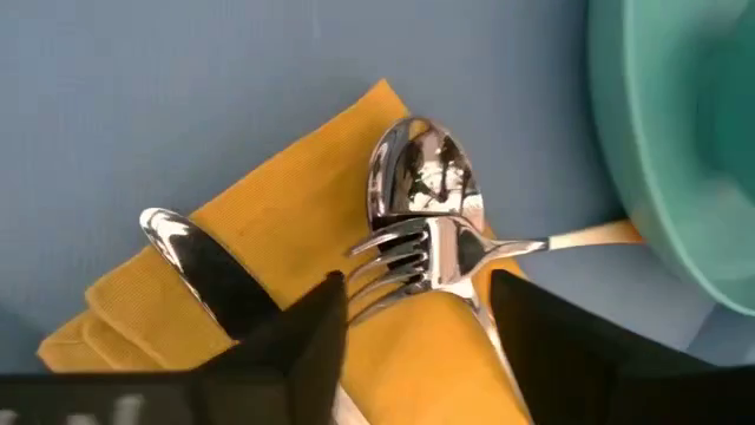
**Scanning the picture right to left like Arabic text, which would you reach first, the knife at 177,240 or the spoon at 421,171?**
the spoon

**Treating the image as a 2D array with row 0 at the bottom, is the spoon at 421,171 in a higher-numbered row than the fork at 406,255?**
yes

**With y pointing up, when moving the mouse from the knife at 177,240 to the spoon at 421,171, is the vertical offset positive or negative?**
positive

**If a scanner bar swept this photo starting at its right side, which would it pass over later, the knife at 177,240 or the fork at 406,255?**
the knife

